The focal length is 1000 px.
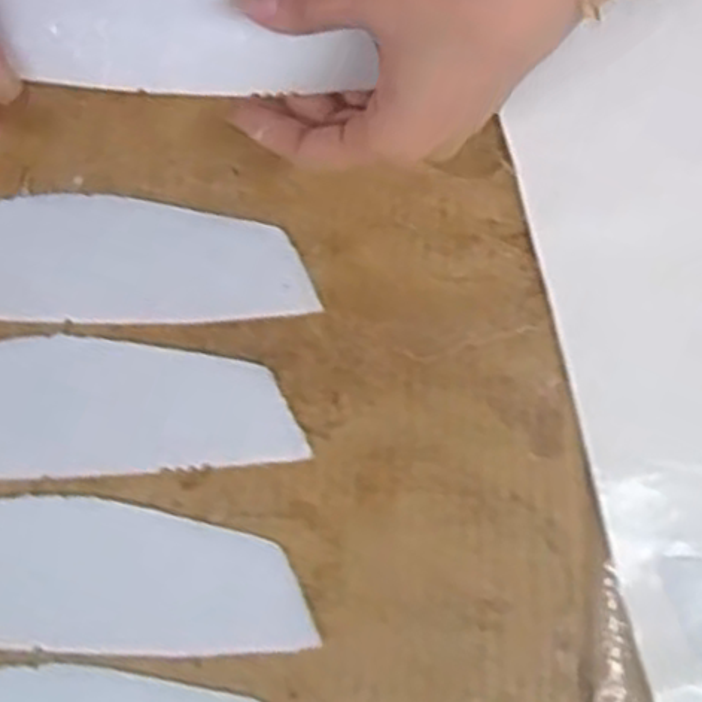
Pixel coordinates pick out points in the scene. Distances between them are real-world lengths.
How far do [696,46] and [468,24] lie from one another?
5.88 inches

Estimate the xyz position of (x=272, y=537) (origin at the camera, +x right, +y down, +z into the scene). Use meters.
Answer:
(-0.028, 0.064, 0.375)

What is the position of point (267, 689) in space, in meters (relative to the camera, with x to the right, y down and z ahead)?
(-0.029, 0.112, 0.367)

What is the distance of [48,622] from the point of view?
1.206 ft

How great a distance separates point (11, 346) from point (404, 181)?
0.164 meters

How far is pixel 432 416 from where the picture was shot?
383 millimetres

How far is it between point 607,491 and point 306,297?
0.430 ft

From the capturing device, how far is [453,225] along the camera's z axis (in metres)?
0.396

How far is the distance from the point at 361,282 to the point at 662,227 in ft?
0.403

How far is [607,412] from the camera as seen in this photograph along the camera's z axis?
38.3 centimetres

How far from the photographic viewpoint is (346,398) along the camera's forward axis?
1.254 ft

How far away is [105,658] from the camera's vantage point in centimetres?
36.8

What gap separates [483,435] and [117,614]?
144 mm

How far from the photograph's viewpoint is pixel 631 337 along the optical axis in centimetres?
38.8

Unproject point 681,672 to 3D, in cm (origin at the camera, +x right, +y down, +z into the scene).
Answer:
(11.5, 10.9, 37.6)

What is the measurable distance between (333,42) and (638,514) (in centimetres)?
20.6

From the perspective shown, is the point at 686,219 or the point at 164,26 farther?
the point at 686,219

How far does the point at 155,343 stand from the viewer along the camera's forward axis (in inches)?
15.13

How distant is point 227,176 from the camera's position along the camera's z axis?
15.54 inches
